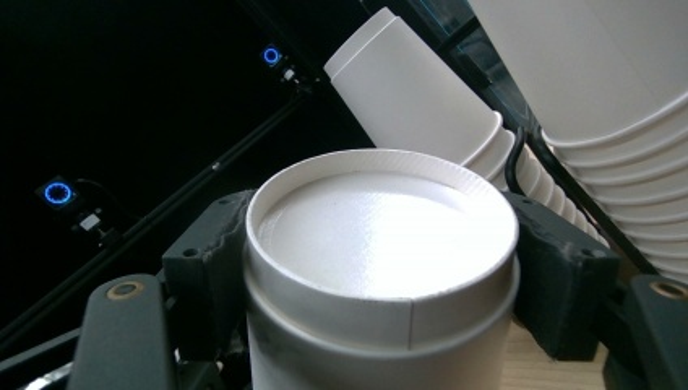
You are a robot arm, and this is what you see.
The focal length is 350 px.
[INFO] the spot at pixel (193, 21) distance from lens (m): 1.29
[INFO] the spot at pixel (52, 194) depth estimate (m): 0.96
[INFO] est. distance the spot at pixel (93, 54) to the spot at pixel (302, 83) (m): 0.71
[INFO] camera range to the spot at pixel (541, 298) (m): 0.08
